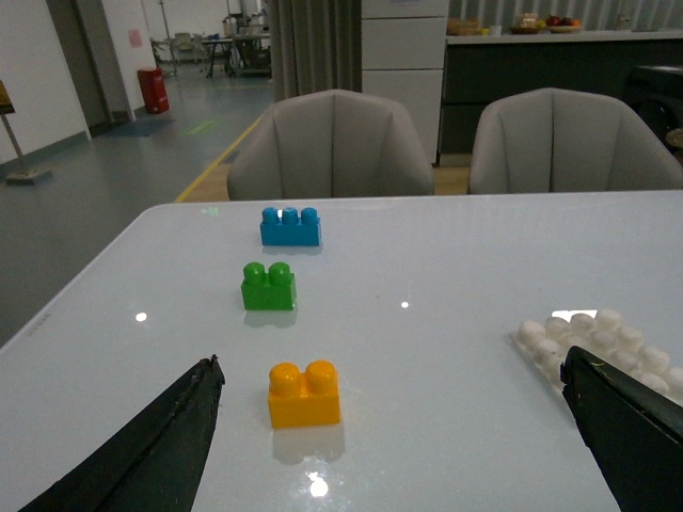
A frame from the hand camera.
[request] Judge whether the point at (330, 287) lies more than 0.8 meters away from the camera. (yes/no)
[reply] No.
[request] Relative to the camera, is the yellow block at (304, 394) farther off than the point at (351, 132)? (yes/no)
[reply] No.
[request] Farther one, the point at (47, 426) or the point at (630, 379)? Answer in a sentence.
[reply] Looking at the point at (47, 426) and the point at (630, 379), the one further back is the point at (47, 426).
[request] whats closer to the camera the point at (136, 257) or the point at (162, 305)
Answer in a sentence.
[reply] Between the point at (136, 257) and the point at (162, 305), the one closer to the camera is the point at (162, 305).
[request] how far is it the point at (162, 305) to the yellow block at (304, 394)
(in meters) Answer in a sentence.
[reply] A string stretched from the point at (162, 305) to the yellow block at (304, 394) would measure 0.295 meters.
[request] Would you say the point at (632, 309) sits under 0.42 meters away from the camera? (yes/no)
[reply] No.
